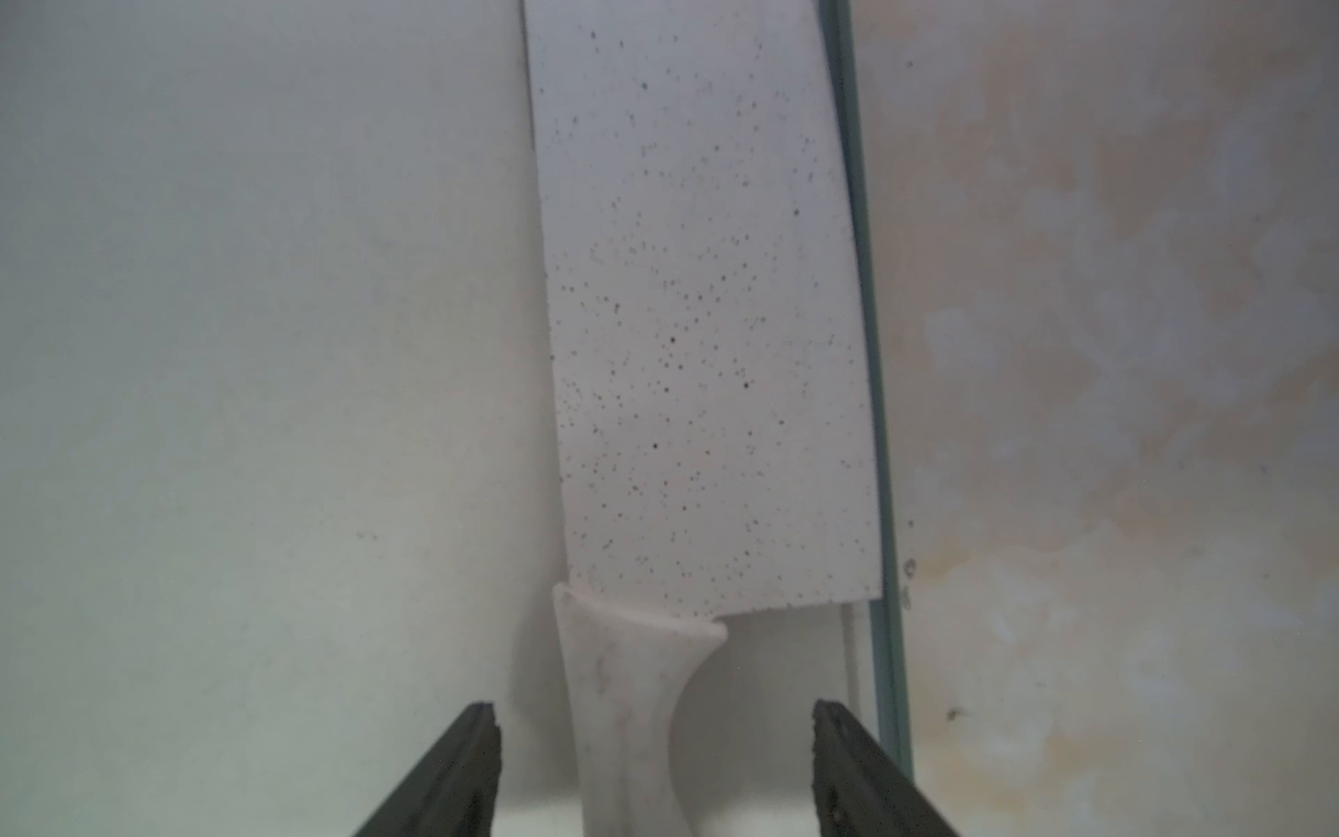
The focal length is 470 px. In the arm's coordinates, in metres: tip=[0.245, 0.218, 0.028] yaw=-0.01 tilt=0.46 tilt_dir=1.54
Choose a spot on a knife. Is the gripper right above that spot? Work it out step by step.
Knife: at (695, 326)
Where the gripper would land: (665, 692)
Gap right in the picture ≈ 0.005 m
Gap up in the picture ≈ 0.072 m
Picture right, in the arm's axes = (cos(yaw), sin(yaw)) = (cos(-0.01), sin(-0.01)) = (1.000, -0.010)
Picture up, in the arm's axes = (-sin(yaw), cos(yaw)) = (0.010, 1.000)
Move = gap right × picture right + gap up × picture up = 0.005 × (1.000, -0.010) + 0.072 × (0.010, 1.000) = (0.006, 0.072) m
Goal = tip + move = (0.245, 0.218) + (0.006, 0.072) = (0.251, 0.290) m
Distance to move = √(0.006² + 0.072²) = 0.072 m
Lined up (within 0.02 m)? 0.072 ≥ 0.02, so no
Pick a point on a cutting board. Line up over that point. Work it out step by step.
Cutting board: at (291, 363)
Where the gripper would land: (665, 692)
Gap right in the picture ≈ -0.085 m
Gap up in the picture ≈ 0.064 m
Picture right, in the arm's axes = (cos(yaw), sin(yaw)) = (cos(-0.01), sin(-0.01)) = (1.000, -0.010)
Picture up, in the arm's axes = (-sin(yaw), cos(yaw)) = (0.010, 1.000)
Move = gap right × picture right + gap up × picture up = -0.085 × (1.000, -0.010) + 0.064 × (0.010, 1.000) = (-0.084, 0.065) m
Goal = tip + move = (0.245, 0.218) + (-0.084, 0.065) = (0.161, 0.283) m
Distance to move = √((-0.084)² + 0.065²) = 0.106 m
Already lined up (within 0.02 m)? 0.106 ≥ 0.02, so no
